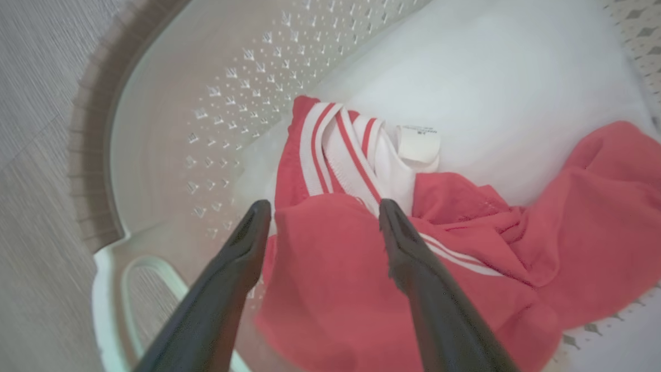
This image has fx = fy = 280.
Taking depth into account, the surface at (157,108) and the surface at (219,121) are 3.8 cm apart.
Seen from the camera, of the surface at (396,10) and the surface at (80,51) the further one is the surface at (80,51).
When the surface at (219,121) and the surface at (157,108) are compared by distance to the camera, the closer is the surface at (157,108).
